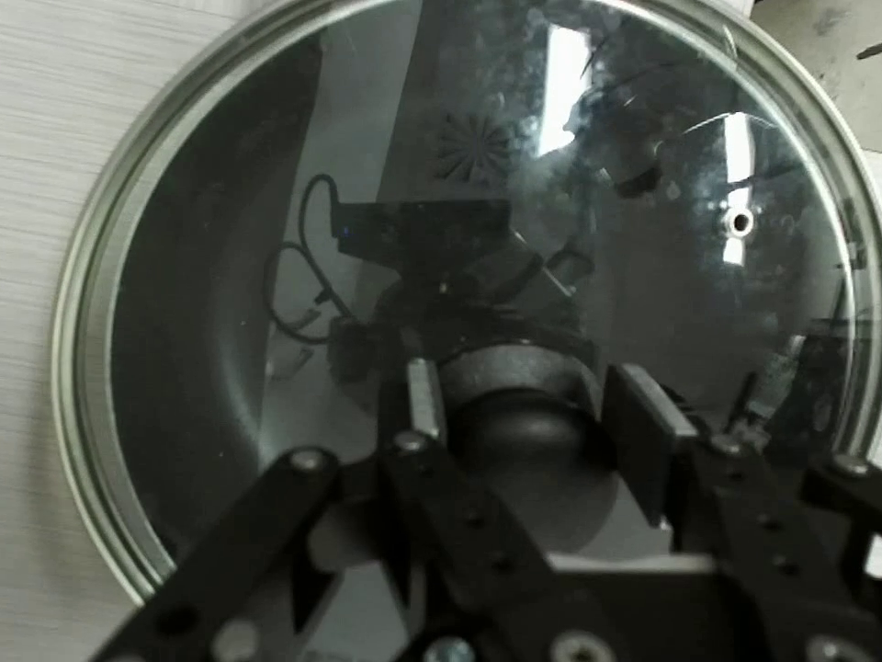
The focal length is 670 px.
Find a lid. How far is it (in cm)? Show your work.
Position in the image: (475, 173)
Edges: (58, 330), (864, 172)
Size in pixels = sqrt((864 - 58)**2 + (330 - 172)**2) = 821 px
Real size ~ 25.6 cm
Distance = focal length * real size / size in pixels = 670 * 25.6 / 821 = 20.9 cm
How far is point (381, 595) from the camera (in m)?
0.208
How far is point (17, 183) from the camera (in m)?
0.320
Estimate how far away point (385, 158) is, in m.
0.213
